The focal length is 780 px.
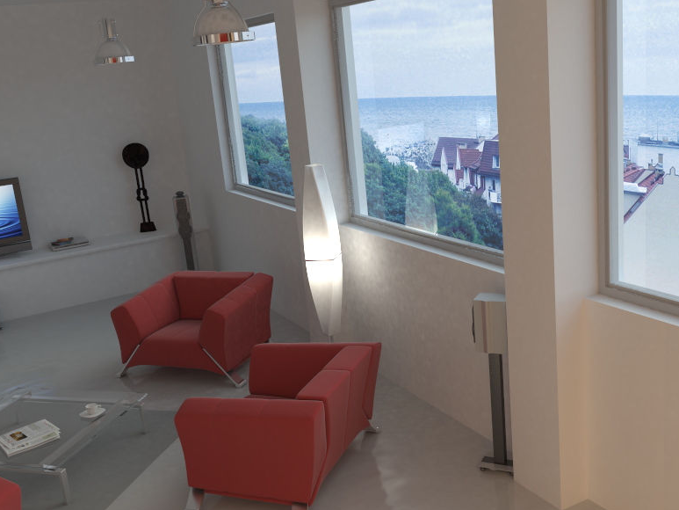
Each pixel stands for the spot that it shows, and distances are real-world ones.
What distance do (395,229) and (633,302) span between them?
2.28 metres

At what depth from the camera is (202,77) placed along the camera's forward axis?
8.94 metres

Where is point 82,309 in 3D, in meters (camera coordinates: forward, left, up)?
(9.10, 3.02, -0.64)

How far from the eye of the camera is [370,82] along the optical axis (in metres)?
5.90

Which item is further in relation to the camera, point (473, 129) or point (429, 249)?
point (429, 249)

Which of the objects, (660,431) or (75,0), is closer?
(660,431)

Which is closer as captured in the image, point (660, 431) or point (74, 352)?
point (660, 431)

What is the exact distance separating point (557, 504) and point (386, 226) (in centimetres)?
250

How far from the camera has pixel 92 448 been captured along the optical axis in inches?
220

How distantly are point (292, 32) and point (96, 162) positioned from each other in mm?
4497

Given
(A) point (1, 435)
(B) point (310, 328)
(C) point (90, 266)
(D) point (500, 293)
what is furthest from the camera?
(C) point (90, 266)

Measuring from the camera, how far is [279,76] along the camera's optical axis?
7343 mm

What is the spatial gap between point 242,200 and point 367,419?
13.0 ft

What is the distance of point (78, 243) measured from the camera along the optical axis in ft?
30.9

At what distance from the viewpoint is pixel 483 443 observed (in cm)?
516

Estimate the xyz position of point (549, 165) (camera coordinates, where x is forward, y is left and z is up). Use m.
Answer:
(3.88, -1.04, 0.44)

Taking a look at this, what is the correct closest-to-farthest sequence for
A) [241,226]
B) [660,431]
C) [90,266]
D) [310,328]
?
[660,431] → [310,328] → [241,226] → [90,266]

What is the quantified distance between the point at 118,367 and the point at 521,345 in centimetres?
419

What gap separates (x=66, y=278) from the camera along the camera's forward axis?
30.2 ft

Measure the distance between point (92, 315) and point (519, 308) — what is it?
19.5 ft

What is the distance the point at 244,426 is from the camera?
438cm

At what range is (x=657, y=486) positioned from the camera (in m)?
3.94

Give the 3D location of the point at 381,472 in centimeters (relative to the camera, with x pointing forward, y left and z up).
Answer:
(492, -27, -138)
